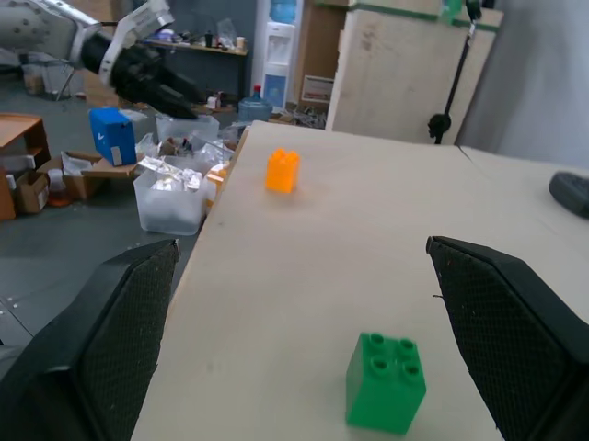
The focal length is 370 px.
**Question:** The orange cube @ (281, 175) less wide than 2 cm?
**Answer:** No.

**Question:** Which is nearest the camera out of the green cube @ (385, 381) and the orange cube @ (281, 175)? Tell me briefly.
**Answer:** I'd say the green cube.

